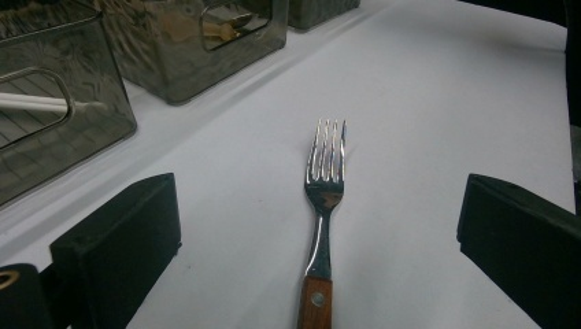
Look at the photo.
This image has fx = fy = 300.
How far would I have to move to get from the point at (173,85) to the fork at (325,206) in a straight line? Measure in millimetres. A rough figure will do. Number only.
140
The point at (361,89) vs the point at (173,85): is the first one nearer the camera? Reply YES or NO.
NO
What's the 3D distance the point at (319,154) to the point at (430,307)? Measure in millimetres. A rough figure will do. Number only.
110
